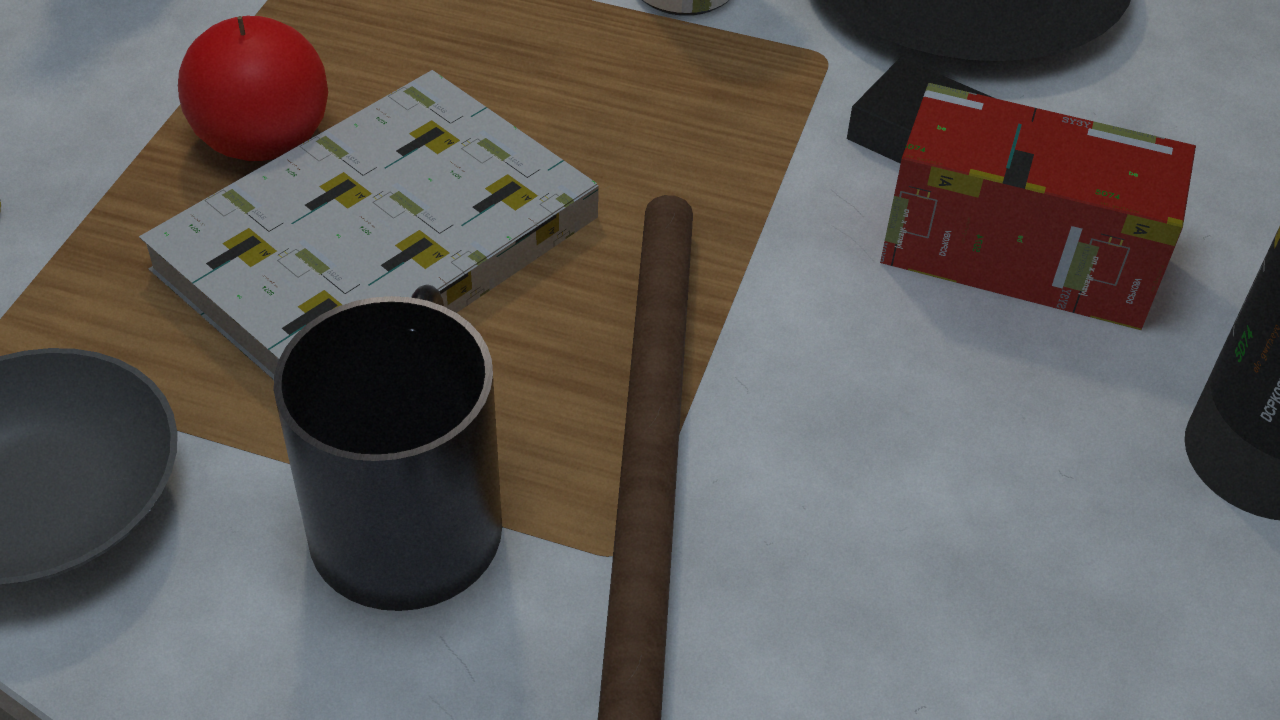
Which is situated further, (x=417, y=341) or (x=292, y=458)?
(x=417, y=341)

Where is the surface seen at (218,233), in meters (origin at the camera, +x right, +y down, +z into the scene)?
(-0.209, -0.063, 0.770)

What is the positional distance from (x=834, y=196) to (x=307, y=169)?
280mm

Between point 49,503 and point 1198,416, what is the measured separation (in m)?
0.520

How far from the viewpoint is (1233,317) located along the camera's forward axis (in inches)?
30.99

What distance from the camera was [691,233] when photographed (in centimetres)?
79.4

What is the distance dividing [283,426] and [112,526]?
0.412 ft

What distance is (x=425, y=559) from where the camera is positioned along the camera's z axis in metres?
0.633

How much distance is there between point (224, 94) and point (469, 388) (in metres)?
0.244

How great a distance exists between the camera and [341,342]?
0.641 meters

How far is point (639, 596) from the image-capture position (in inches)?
25.02

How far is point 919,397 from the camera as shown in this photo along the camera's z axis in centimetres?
74.5

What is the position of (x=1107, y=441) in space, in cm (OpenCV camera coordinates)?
(22.0, 3.8, 73.1)

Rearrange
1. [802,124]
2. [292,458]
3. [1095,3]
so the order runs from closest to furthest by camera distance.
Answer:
[292,458] → [802,124] → [1095,3]

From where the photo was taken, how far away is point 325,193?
31.17 inches

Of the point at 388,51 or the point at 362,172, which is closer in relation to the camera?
the point at 362,172

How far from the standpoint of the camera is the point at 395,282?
75.2 centimetres
